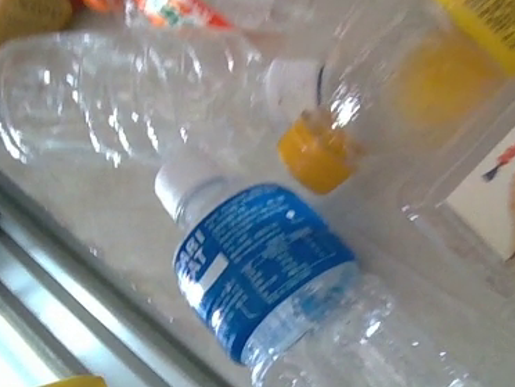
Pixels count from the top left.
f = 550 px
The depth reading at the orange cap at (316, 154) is 209 mm.
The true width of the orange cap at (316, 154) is 30 mm.
